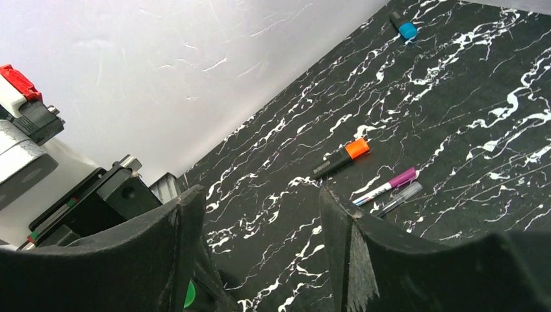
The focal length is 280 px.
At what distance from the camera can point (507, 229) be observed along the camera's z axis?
327 mm

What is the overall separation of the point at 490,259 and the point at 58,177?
19.7cm

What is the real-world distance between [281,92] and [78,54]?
0.415 metres

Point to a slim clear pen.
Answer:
[398,199]

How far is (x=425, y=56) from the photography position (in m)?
0.532

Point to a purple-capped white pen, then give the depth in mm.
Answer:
[386,185], 420 mm

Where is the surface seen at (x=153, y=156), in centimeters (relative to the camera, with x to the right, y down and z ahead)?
(-29.5, -0.5, 67.4)

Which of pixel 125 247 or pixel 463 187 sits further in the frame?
pixel 463 187

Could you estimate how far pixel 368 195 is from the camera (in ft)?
1.393

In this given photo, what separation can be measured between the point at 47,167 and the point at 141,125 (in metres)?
0.514

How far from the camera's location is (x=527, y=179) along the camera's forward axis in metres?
0.345

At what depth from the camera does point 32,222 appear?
0.510ft

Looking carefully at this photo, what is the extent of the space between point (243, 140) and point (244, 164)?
0.072 m

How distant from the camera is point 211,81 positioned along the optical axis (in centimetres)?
63.6

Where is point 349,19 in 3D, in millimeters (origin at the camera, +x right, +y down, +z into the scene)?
(182, -345, 695)

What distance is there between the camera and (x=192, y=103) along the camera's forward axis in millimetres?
645

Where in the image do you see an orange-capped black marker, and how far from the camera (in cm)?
(341,158), 48.2 cm

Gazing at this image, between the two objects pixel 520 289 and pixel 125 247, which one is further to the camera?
pixel 125 247

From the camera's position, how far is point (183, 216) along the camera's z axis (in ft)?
0.375

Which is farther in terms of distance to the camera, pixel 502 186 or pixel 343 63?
pixel 343 63
